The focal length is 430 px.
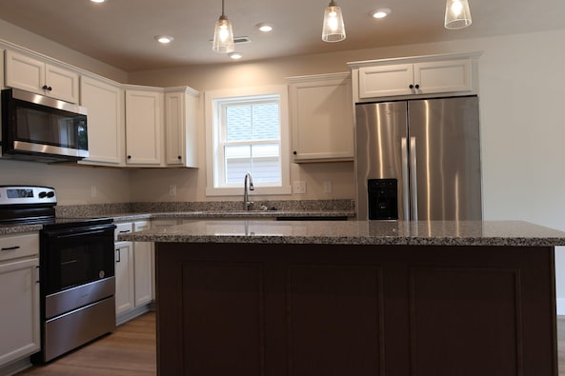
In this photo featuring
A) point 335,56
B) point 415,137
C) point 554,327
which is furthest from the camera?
point 335,56

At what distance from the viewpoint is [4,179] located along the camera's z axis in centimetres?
324

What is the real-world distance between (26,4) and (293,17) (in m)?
1.99

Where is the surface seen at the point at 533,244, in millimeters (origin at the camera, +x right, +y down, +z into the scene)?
(902, 202, 1573)

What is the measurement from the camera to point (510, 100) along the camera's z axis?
402 cm

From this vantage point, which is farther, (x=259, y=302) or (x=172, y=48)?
(x=172, y=48)

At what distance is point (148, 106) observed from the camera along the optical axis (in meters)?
4.35

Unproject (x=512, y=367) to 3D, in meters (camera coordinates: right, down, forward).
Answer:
(0.94, 0.74, 1.79)

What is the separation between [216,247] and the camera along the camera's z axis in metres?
2.04

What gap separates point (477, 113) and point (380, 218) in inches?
45.1

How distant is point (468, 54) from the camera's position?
357cm

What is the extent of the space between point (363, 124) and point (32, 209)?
279 cm

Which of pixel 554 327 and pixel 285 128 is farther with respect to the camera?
pixel 285 128

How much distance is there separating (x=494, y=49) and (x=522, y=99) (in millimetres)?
540

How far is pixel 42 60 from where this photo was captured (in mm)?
3228

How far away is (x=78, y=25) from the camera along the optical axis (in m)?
3.51

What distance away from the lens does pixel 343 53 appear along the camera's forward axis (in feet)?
14.3

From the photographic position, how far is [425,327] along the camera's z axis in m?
1.86

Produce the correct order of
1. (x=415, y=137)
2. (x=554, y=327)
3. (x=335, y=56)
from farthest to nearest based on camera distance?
1. (x=335, y=56)
2. (x=415, y=137)
3. (x=554, y=327)

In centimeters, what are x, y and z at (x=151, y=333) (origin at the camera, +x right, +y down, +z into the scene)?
(-106, 118, 347)

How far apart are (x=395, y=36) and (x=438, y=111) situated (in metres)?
0.93

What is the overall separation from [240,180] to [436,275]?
123 inches

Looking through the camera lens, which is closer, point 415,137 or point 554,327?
point 554,327
